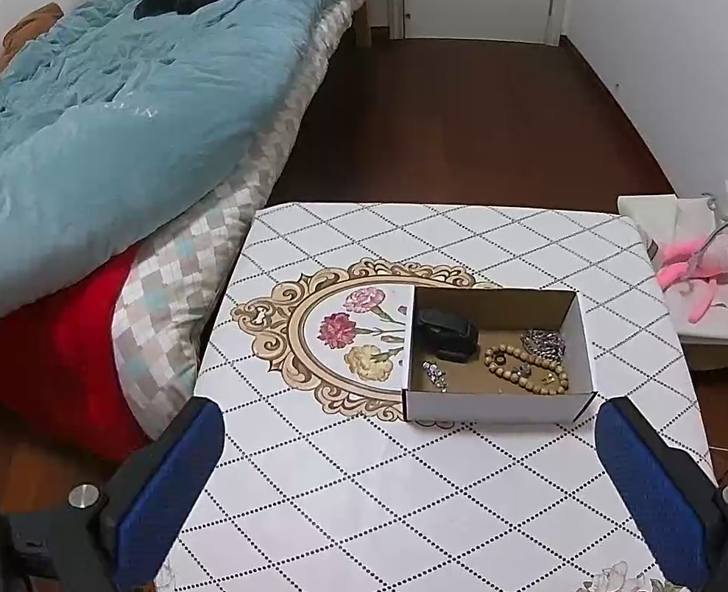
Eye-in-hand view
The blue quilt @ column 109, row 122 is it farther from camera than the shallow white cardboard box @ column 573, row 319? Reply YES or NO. YES
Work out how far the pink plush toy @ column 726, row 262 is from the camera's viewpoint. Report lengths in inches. ~29.5in
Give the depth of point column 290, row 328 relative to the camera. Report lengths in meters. ~0.523m
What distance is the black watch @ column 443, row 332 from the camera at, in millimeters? ~451mm
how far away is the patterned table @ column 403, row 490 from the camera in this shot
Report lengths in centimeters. ~39.8cm
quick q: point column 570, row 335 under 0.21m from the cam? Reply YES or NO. NO
